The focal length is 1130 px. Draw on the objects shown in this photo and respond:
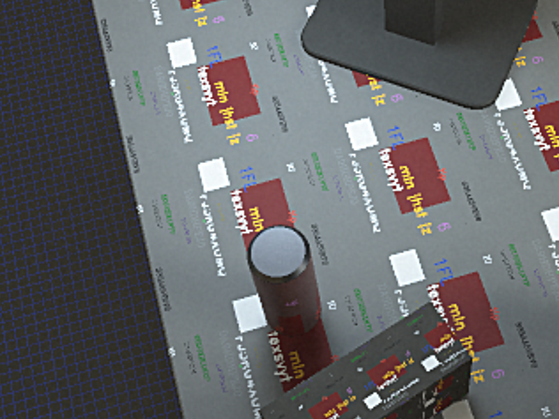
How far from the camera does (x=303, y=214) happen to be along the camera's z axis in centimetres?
110.8

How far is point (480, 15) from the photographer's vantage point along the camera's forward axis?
117.9 centimetres

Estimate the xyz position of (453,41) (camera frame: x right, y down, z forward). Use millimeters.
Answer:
(182, -175, 1167)

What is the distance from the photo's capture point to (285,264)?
0.939 m

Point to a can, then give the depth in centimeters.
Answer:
[285, 280], 93.6 centimeters

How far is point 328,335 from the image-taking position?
1.050 meters

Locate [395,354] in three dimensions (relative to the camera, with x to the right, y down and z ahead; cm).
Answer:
(9.5, 11.9, 93.3)

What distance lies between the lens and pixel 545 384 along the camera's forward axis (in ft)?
3.301

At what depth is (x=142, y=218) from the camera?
3.690ft

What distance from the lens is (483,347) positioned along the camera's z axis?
1028 millimetres

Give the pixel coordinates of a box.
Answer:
(368,400)

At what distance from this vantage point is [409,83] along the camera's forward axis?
3.773 ft
